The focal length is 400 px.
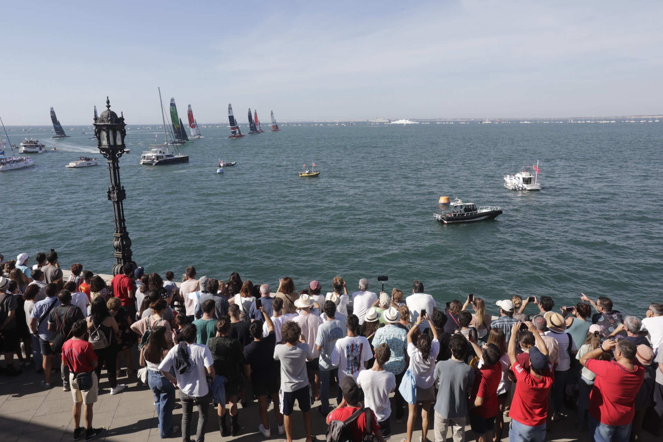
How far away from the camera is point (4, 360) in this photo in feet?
23.8

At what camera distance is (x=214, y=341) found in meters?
5.13

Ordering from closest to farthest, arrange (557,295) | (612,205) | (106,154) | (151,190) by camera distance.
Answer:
(106,154)
(557,295)
(612,205)
(151,190)

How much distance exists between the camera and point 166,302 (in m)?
5.88

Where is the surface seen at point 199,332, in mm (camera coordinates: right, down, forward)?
(-1848, 1563, 5551)

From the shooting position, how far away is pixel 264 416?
532cm

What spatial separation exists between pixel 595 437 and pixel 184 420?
5.06 meters

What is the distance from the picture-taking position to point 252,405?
602 cm

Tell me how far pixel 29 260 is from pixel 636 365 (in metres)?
31.6

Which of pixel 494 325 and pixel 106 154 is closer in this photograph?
pixel 494 325

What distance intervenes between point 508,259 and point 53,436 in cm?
2553

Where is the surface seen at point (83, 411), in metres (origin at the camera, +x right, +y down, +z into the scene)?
(-3.57, 2.75, 5.72)

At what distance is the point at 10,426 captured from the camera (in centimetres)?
539

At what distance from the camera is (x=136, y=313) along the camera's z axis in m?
7.45

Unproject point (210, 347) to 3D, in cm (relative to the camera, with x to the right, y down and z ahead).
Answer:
(-158, 165, 516)

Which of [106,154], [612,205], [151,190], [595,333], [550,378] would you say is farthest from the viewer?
[151,190]

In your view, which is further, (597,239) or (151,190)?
(151,190)

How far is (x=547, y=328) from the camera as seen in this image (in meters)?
5.52

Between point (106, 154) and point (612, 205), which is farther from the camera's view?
point (612, 205)

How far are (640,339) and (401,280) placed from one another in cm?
1740

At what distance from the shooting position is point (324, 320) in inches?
233

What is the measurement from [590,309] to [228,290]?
5.91 meters

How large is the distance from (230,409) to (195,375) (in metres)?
0.80
